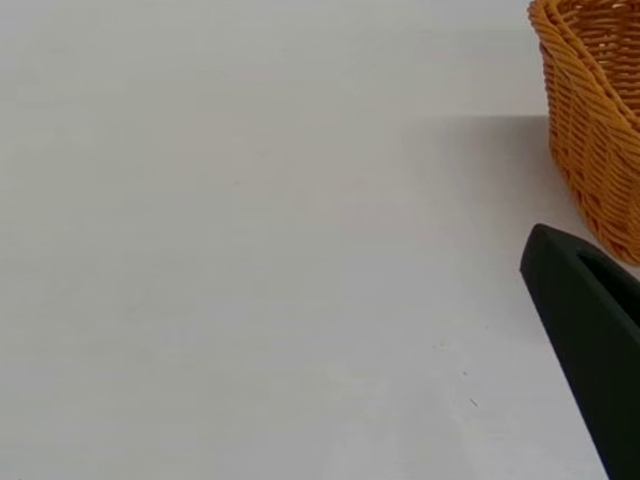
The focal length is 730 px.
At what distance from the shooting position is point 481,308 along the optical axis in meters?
0.392

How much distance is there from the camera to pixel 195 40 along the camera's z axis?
576mm

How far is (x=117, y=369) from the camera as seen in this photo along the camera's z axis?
1.094ft

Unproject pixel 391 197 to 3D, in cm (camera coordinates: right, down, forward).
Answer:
(4.1, -2.5, 45.2)

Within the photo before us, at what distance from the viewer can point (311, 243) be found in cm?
41.4

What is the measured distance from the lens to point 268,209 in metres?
0.432

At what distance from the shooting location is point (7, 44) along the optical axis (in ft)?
1.790

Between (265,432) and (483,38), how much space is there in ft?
1.354

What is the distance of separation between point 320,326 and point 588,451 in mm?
132

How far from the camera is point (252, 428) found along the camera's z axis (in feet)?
1.049

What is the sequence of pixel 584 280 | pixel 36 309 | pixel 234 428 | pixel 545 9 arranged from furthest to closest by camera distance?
pixel 545 9, pixel 36 309, pixel 234 428, pixel 584 280

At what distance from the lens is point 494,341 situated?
37.6 centimetres

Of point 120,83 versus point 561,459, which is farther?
point 120,83

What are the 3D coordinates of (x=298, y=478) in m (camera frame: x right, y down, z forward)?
(-0.010, 0.101, 0.305)

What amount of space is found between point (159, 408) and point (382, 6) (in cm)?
44.4

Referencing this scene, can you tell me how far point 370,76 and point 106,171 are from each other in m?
0.218

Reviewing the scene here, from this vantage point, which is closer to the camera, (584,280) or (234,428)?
(584,280)

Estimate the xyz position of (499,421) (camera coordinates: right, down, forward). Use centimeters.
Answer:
(8.0, 8.3, 34.0)

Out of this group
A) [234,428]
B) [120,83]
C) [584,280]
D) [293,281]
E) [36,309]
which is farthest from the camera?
[120,83]

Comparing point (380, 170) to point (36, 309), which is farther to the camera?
point (380, 170)

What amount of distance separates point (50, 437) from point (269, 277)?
14.3 cm

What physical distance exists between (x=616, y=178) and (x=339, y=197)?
0.147 meters

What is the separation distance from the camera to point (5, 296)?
35.8 centimetres
